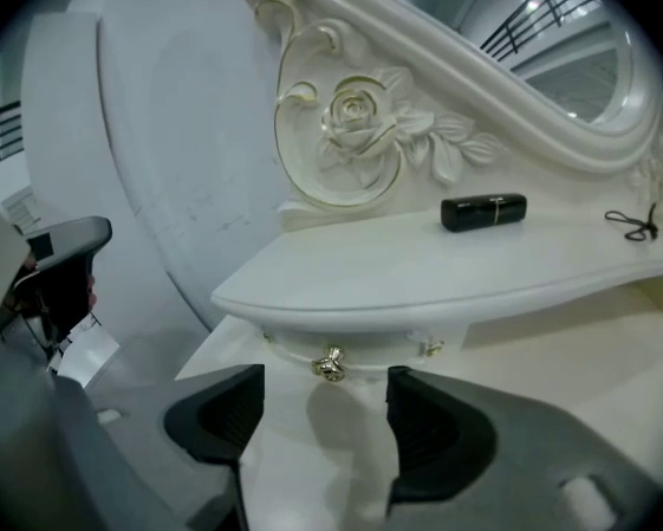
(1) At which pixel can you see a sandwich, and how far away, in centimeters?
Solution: not visible
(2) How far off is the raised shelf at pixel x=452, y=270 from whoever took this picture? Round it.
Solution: roughly 8 centimetres
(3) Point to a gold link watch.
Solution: gold link watch not visible
